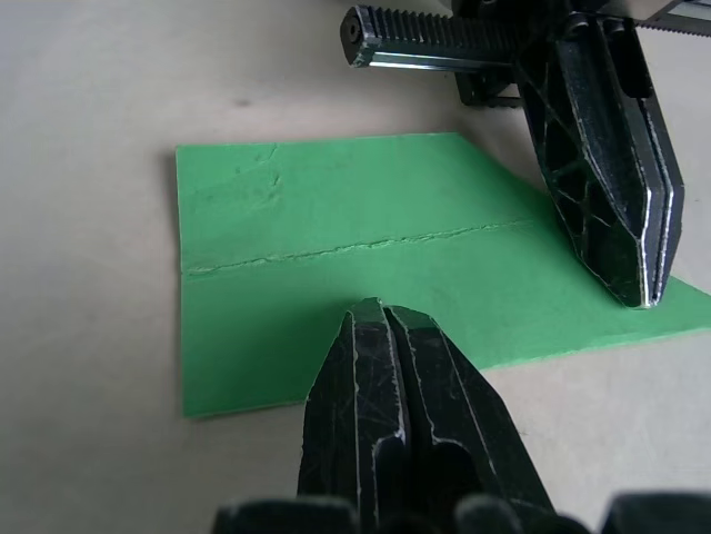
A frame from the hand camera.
the spot at (160, 518) z-depth (cm)	8.1
depth of the spot at (181, 293) (cm)	10.5
depth reading for the spot at (599, 444) (cm)	10.0
the spot at (174, 22)/the spot at (297, 383) farther from lens	spot at (174, 22)
distance between the spot at (181, 293) and the spot at (189, 503) (cm)	4.6
the spot at (98, 30) depth from viewpoint (cm)	13.9
